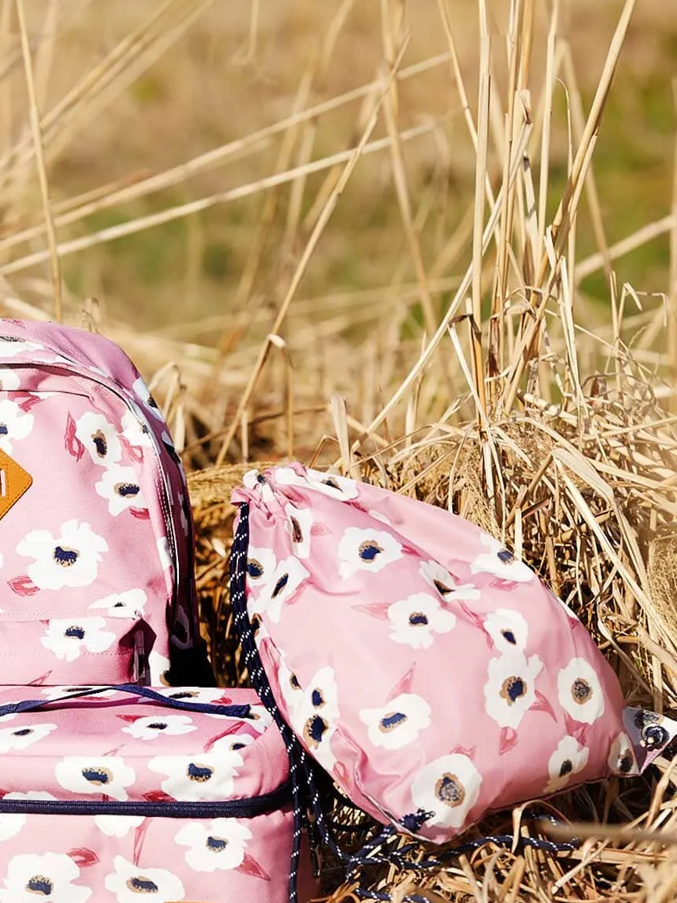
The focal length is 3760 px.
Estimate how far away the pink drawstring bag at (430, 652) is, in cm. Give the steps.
Edge pixels: (247, 472), (552, 794)
True span ≈ 30.2 cm
Apparent span = √((552 − 247)² + (794 − 472)²) = 444 px
Depth = focal length × true span ÷ apparent span = 3760 × 30.2 ÷ 444 = 255.7 cm
